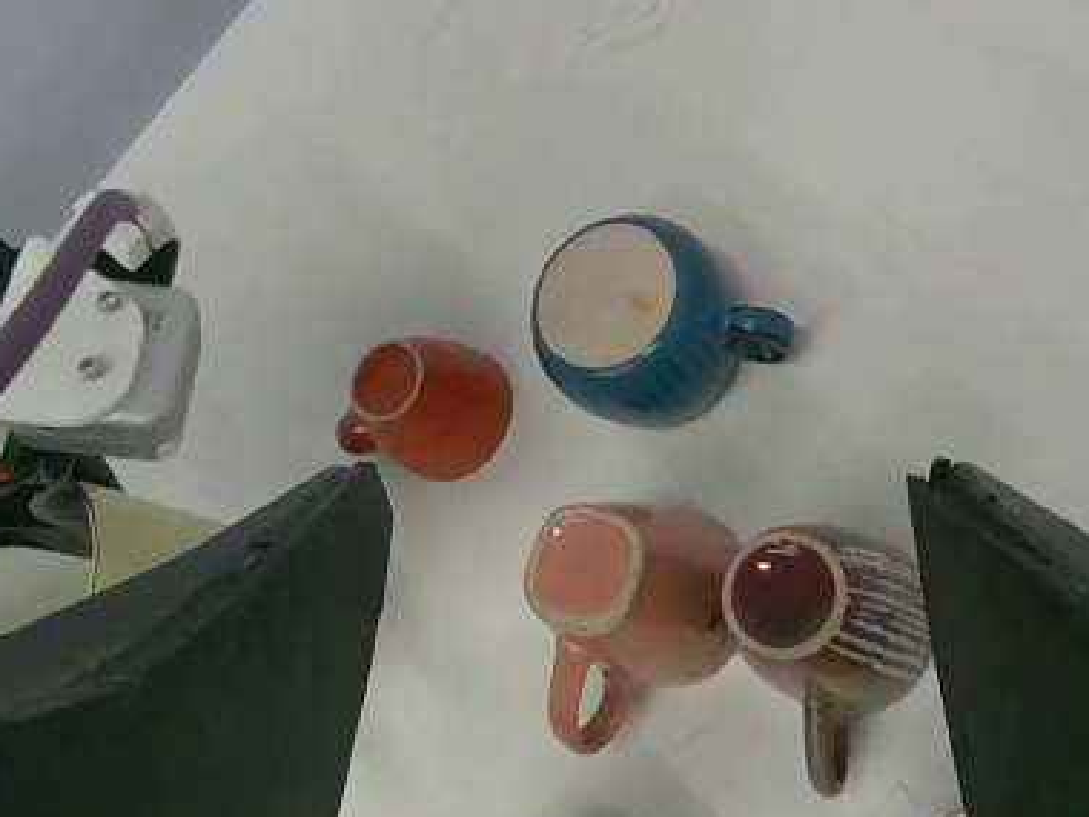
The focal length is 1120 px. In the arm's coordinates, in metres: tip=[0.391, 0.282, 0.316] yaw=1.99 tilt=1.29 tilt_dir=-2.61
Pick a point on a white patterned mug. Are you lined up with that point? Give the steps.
White patterned mug: pixel (823, 609)
Going straight down, the gripper lands at: (963, 694)
Offset right in the picture: about -0.029 m
Offset up in the picture: about 0.019 m
Picture right, in the arm's axes = (cos(yaw), sin(yaw)) = (cos(1.99), sin(1.99)) = (-0.407, 0.913)
Picture up, in the arm's axes = (-sin(yaw), cos(yaw)) = (-0.913, -0.407)
Move = offset right * picture right + offset up * picture up = -0.029 * (-0.407, 0.913) + 0.019 * (-0.913, -0.407) = (-0.006, -0.034) m
Goal = tip + move = (0.391, 0.282) + (-0.006, -0.034) = (0.385, 0.248) m
Distance to move = sqrt((-0.006)^2 + (-0.034)^2) = 0.035 m
Lined up (within 0.02 m)? 0.035 >= 0.02, so no
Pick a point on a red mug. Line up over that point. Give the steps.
Red mug: pixel (431, 399)
Going straight down, the gripper lands at: (963, 694)
Offset right in the picture: about -0.205 m
Offset up in the picture: about 0.127 m
Picture right, in the arm's axes = (cos(yaw), sin(yaw)) = (cos(1.99), sin(1.99)) = (-0.407, 0.913)
Picture up, in the arm's axes = (-sin(yaw), cos(yaw)) = (-0.913, -0.407)
Move = offset right * picture right + offset up * picture up = -0.205 * (-0.407, 0.913) + 0.127 * (-0.913, -0.407) = (-0.033, -0.239) m
Goal = tip + move = (0.391, 0.282) + (-0.033, -0.239) = (0.358, 0.043) m
Distance to move = sqrt((-0.033)^2 + (-0.239)^2) = 0.241 m
Lined up before the move (within 0.02 m)? 0.241 >= 0.02, so no
